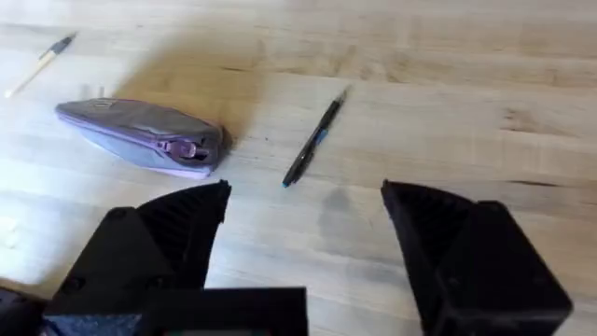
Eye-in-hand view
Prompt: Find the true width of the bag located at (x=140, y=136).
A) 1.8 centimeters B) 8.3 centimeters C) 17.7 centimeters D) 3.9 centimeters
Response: B

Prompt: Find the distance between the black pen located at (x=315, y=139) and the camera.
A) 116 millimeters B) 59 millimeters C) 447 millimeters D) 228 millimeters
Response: C

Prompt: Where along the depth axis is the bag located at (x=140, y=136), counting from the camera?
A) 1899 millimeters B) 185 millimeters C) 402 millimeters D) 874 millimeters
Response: C

